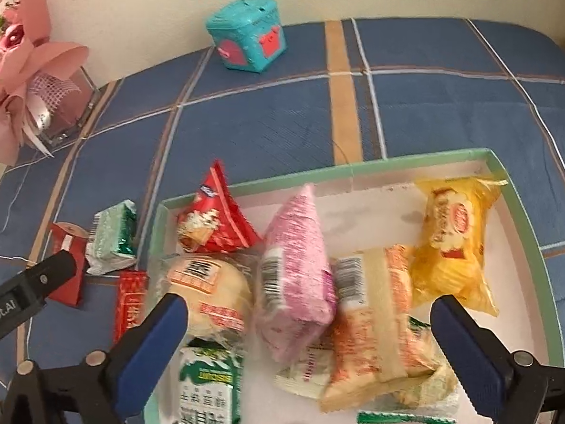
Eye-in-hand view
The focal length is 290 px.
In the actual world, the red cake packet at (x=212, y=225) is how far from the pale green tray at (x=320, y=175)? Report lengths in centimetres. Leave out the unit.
9.1
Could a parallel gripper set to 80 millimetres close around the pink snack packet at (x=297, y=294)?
yep
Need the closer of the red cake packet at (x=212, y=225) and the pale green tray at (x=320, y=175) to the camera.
red cake packet
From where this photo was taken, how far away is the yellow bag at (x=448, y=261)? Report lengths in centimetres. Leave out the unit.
15.3
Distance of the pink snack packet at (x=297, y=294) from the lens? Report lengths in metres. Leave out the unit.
0.142
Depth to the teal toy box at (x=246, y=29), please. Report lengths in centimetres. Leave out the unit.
29.8
